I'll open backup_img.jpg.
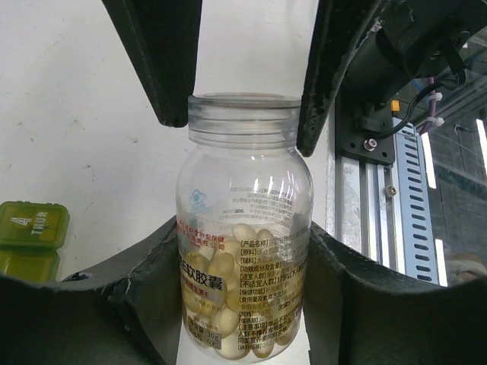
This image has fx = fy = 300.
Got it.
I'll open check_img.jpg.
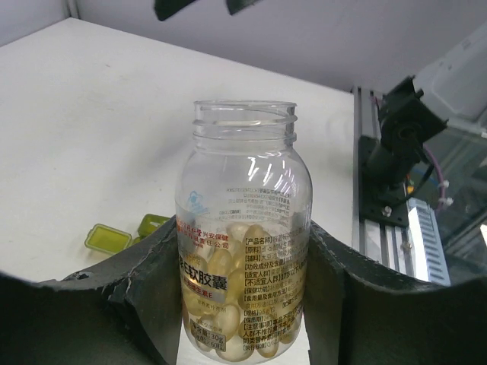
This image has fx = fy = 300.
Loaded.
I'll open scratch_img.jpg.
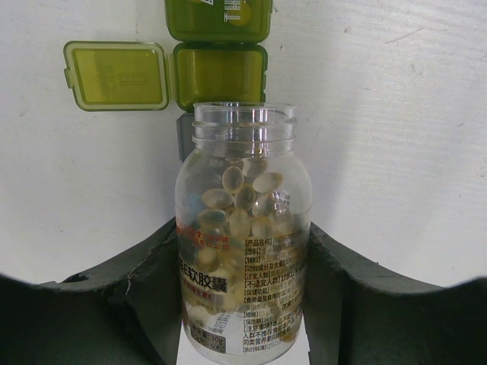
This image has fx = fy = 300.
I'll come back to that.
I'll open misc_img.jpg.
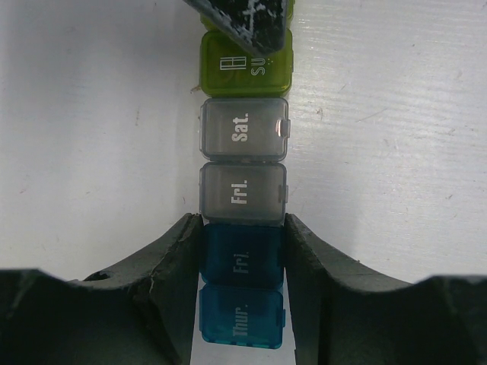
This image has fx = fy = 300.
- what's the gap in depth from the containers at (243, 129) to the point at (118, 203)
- 3.6 cm.
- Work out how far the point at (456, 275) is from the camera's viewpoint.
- 14.5 cm.
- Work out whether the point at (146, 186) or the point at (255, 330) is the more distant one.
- The point at (146, 186).
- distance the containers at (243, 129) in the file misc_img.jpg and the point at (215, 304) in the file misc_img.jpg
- 8.1 cm.
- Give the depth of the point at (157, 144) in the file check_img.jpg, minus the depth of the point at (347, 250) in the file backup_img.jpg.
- 36.1 cm.
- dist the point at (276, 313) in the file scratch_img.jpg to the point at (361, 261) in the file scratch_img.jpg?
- 3.6 cm.
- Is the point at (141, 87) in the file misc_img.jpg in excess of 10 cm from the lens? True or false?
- True.
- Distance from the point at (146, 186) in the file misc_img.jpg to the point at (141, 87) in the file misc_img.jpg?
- 5.4 cm.
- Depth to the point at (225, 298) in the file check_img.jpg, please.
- 9.8 cm.
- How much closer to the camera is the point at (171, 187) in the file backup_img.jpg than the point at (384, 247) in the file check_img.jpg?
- 14.1 cm.
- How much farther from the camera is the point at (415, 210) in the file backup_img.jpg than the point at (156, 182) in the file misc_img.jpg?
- 15.7 cm.
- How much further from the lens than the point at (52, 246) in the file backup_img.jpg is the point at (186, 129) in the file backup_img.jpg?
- 8.2 cm.
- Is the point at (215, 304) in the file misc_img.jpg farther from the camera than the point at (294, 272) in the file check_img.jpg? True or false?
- True.
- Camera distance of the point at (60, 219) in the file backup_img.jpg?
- 19.8 cm.
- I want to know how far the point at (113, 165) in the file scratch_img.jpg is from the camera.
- 17.6 cm.
